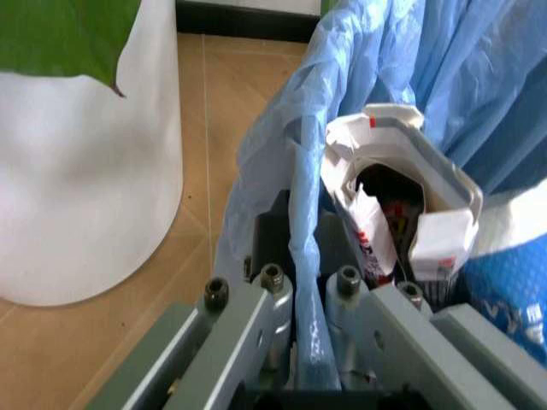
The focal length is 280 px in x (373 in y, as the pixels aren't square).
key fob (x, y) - not in this picture
the torn white carton depth estimate - 14.0 centimetres
